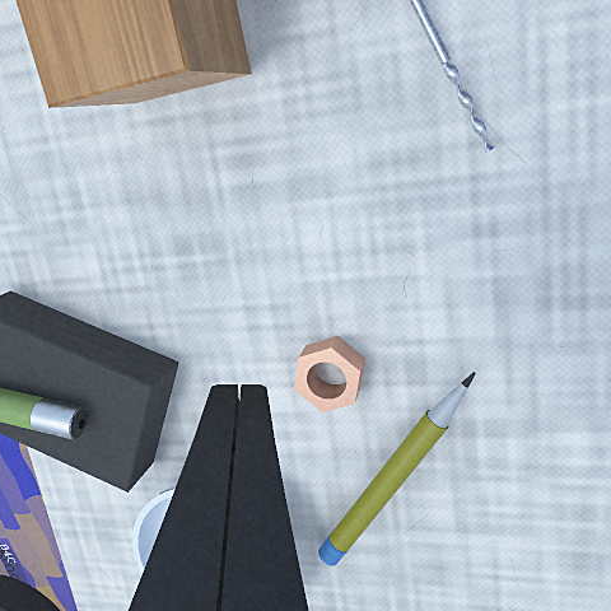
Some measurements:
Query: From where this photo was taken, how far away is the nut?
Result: approx. 25.9 cm
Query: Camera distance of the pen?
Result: approx. 25.9 cm
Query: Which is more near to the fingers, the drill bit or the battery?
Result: the drill bit
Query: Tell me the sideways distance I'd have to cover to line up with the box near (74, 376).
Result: 8.4 cm left
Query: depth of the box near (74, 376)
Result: approx. 26.7 cm
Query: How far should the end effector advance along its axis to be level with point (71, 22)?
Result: approx. 11.0 cm
